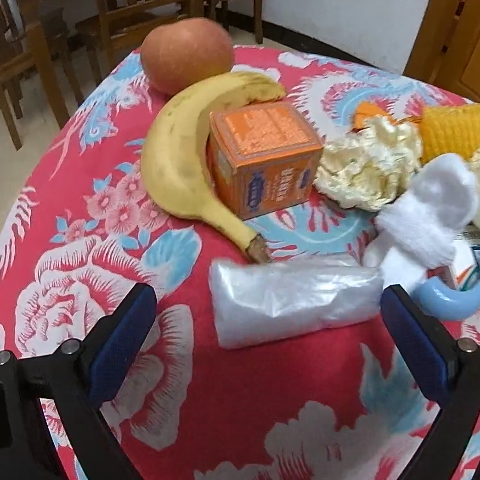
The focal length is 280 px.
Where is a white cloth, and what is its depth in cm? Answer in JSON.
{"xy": [424, 215], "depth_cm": 11.9}
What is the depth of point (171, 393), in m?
0.099
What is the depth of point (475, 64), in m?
1.119
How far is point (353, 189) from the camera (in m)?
0.146
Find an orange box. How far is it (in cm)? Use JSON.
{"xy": [268, 159], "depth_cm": 12.5}
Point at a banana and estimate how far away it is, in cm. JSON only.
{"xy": [177, 159], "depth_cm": 14.0}
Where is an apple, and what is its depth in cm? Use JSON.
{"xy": [188, 52], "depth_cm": 17.7}
